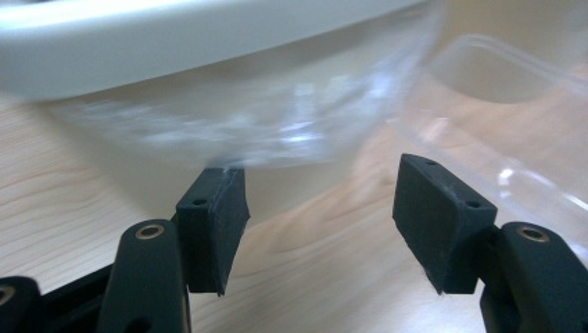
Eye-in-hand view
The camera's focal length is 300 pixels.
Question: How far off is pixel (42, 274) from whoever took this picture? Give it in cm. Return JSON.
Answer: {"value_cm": 17.1}

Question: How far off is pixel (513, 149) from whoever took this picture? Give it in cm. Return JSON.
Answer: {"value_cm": 23.0}

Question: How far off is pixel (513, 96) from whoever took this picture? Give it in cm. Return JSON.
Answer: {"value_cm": 25.0}

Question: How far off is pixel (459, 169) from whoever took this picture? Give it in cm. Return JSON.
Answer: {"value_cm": 21.8}

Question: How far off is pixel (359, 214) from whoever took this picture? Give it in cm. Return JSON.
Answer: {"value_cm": 19.7}

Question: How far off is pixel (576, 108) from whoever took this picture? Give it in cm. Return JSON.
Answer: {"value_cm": 25.6}

